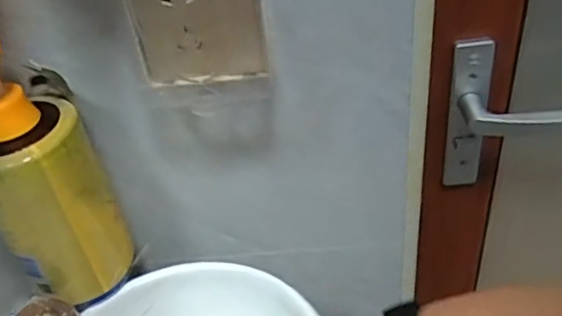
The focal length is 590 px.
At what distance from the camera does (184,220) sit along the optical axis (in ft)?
1.866

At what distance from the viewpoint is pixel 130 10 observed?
16.24 inches

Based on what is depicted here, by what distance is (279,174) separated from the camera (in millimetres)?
539

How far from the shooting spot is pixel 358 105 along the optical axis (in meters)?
0.484

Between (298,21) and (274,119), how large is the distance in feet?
0.295

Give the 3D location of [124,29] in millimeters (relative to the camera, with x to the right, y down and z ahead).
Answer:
(-114, -94, 430)

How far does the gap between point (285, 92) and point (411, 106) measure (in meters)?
0.105

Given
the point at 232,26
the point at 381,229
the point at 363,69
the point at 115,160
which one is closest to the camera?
the point at 232,26

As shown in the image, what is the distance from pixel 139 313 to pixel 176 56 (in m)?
0.225

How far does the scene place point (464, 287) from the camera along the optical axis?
2.337 feet

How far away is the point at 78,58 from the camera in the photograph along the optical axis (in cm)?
44.5

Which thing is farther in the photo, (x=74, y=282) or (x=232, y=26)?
(x=74, y=282)

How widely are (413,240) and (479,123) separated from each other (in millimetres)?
137

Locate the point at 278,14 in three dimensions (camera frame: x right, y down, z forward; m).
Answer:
(-0.002, -0.105, 0.433)

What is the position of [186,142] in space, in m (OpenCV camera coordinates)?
(-0.082, -0.013, 0.506)

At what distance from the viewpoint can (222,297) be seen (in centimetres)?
51.7

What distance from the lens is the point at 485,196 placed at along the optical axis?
2.209 feet

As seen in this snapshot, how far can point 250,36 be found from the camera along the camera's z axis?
424 millimetres

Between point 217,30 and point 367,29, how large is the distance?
113 millimetres

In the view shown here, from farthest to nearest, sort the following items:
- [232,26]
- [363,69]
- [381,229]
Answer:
[381,229]
[363,69]
[232,26]

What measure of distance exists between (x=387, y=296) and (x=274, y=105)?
0.954 feet

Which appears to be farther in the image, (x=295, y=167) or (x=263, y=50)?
(x=295, y=167)
